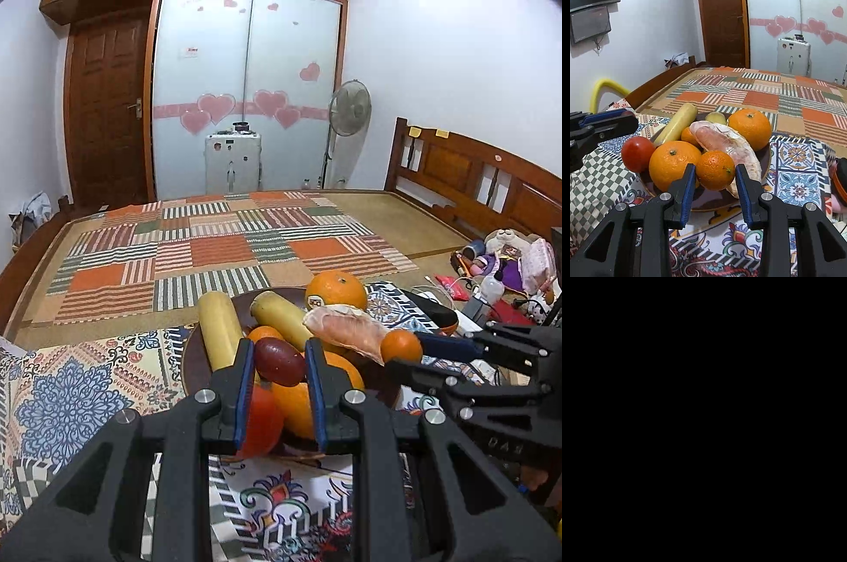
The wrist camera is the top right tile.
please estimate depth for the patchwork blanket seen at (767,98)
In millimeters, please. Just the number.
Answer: 752
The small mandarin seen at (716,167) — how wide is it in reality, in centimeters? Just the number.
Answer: 3.1
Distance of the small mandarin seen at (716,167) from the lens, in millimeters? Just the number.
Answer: 109
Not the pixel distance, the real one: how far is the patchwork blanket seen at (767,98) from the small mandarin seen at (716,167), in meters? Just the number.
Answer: 0.733
